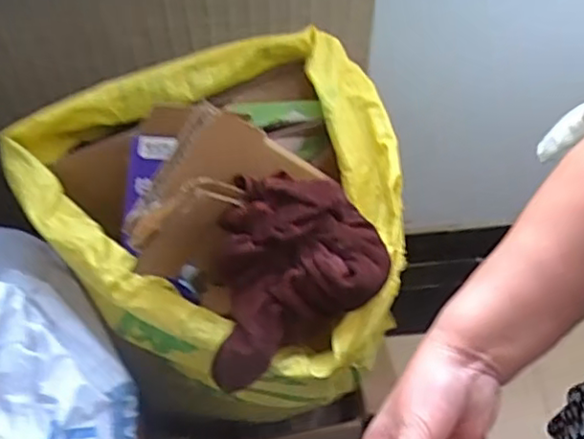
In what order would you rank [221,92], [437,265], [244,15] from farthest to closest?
[437,265], [244,15], [221,92]

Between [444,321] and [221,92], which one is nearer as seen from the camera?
[444,321]

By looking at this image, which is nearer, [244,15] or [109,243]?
[109,243]

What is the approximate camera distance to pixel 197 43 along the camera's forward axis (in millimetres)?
897

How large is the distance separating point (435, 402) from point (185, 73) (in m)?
0.438

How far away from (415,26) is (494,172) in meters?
0.435

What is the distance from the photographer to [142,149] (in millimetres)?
644

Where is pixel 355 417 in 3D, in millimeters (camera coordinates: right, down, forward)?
(100, 311, 1016)

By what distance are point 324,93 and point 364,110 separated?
4.7 centimetres

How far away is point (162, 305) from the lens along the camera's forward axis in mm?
590

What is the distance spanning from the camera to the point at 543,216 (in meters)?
0.421

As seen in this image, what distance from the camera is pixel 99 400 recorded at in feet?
1.935

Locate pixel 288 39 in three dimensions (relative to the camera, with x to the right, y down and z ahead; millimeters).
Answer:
(-3, -186, 673)

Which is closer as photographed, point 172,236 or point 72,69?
point 172,236

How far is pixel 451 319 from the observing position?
424mm

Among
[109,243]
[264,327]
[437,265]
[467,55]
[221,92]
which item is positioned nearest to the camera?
[264,327]

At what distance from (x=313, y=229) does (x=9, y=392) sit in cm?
31.4

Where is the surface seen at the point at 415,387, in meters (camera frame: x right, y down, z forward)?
(0.077, 0.106, 0.406)

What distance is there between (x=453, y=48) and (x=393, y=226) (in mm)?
561

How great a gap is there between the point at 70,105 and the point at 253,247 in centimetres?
25.5

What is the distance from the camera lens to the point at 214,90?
27.49 inches

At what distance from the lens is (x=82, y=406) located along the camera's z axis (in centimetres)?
57.3

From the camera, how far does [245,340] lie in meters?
0.541
